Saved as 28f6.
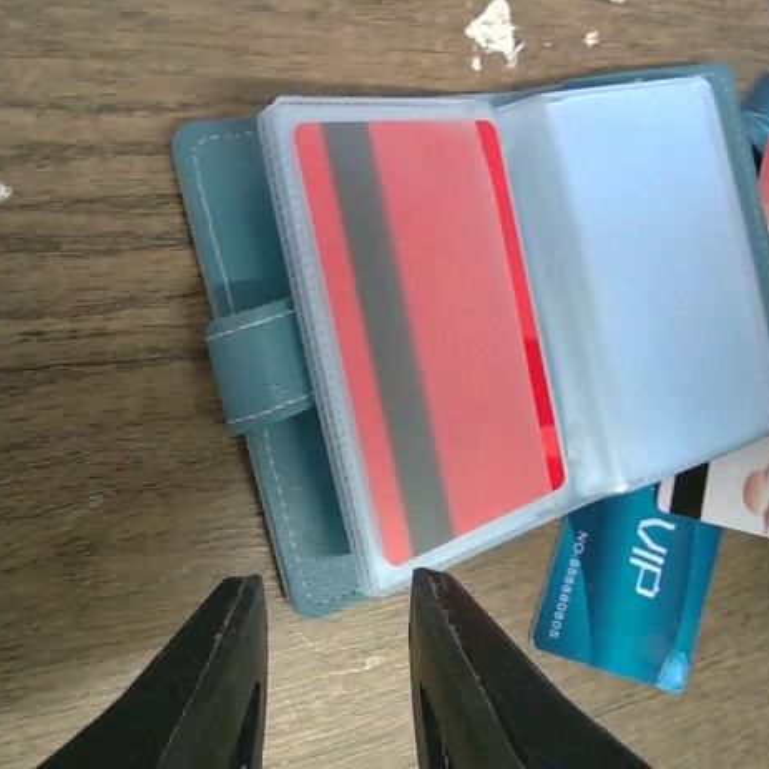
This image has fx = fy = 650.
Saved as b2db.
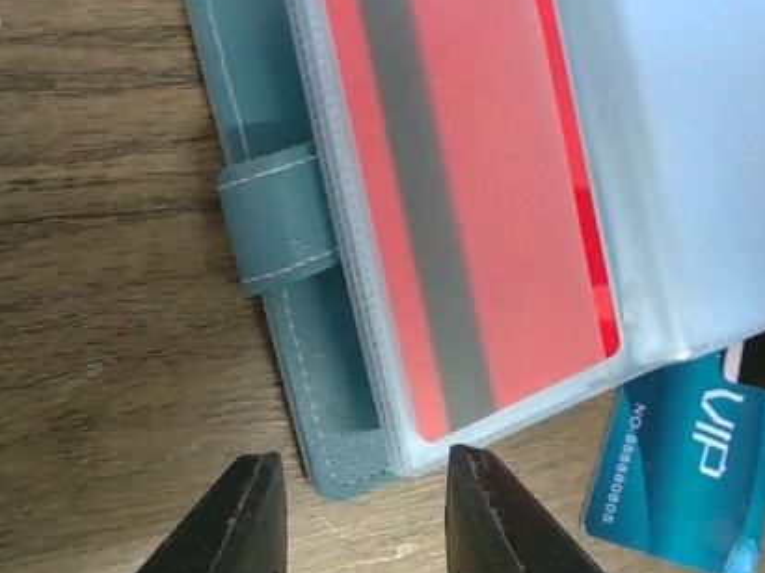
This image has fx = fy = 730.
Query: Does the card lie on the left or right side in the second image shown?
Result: right
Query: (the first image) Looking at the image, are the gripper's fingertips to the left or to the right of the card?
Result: left
